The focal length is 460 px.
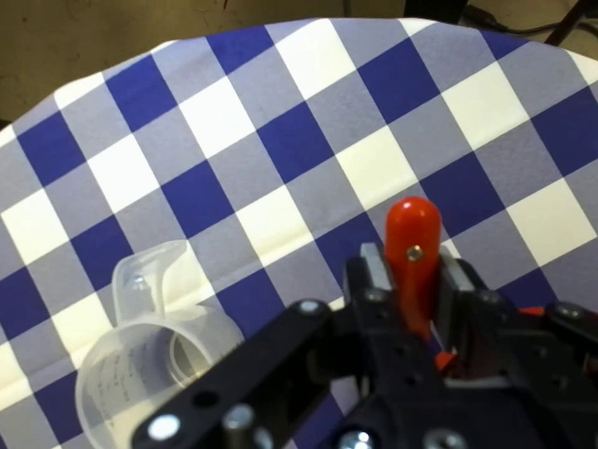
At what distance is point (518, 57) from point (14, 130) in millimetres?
368

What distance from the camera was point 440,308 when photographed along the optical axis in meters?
0.156

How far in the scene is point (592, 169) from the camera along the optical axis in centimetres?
28.7

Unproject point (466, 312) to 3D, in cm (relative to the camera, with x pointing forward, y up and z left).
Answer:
(13.2, -2.6, -4.9)

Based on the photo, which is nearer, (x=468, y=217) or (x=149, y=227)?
(x=468, y=217)

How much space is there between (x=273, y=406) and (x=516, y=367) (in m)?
0.053

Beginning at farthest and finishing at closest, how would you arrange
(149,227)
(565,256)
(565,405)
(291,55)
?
(149,227), (291,55), (565,256), (565,405)

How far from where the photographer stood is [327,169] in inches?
12.47

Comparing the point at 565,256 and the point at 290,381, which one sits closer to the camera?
the point at 290,381

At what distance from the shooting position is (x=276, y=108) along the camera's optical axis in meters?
0.322

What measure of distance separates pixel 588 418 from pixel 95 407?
265 millimetres

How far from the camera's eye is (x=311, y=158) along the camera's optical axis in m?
0.319

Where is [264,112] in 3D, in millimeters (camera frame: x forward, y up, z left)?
(324, 79, 24)

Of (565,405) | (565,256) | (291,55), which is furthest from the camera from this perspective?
(291,55)

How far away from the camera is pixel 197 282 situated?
0.335 meters

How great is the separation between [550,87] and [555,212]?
82 millimetres

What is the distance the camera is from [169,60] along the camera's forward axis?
0.335 meters

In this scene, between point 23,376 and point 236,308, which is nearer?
point 236,308

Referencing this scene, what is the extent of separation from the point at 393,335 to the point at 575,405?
1.45 inches

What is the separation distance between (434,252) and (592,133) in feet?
0.671

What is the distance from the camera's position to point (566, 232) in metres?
0.291

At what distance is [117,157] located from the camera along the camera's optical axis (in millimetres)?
344

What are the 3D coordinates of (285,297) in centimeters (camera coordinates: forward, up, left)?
(32.4, -5.2, 0.9)
